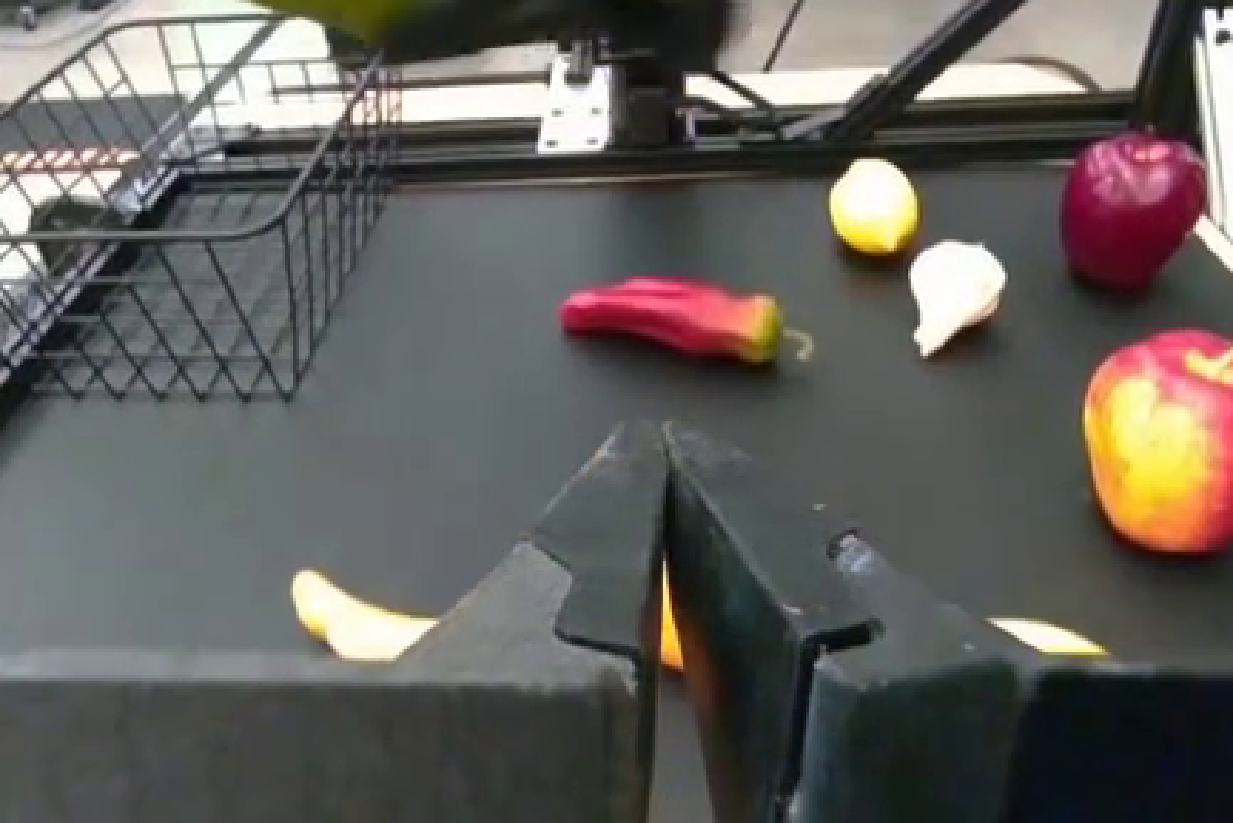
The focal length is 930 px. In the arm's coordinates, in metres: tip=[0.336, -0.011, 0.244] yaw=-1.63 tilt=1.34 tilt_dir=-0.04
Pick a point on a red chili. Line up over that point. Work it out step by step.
Red chili: pixel (673, 317)
Where the gripper would land: below the image
Error right in the image ≈ 0.026 m
Error up in the image ≈ 0.338 m
Image right, in the arm's axes = (cos(yaw), sin(yaw)) = (cos(-1.63), sin(-1.63)) = (-0.059, -0.998)
Image up, in the arm's axes = (-sin(yaw), cos(yaw)) = (0.998, -0.059)
Move = error right · image right + error up · image up = 0.026 · (-0.059, -0.998) + 0.338 · (0.998, -0.059) = (0.336, -0.046) m
Goal = tip + move = (0.336, -0.011) + (0.336, -0.046) = (0.672, -0.057) m
Distance to move = √(0.336² + (-0.046)²) = 0.339 m
Already lined up (within 0.02 m)? 0.339 ≥ 0.02, so no
